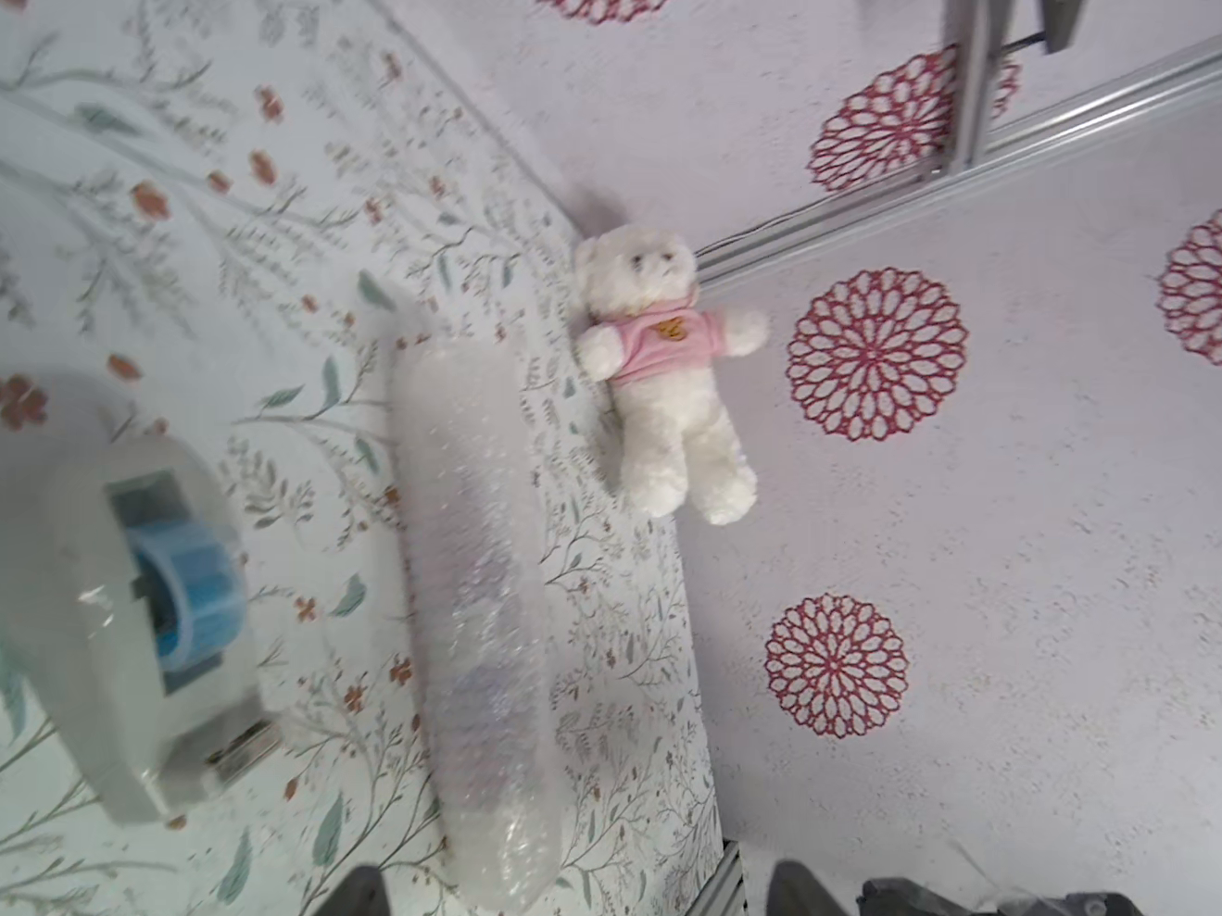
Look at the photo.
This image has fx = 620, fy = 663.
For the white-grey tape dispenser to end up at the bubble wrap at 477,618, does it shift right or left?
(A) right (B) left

(A) right

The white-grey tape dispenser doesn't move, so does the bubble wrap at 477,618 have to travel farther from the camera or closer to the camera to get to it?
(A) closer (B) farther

(A) closer

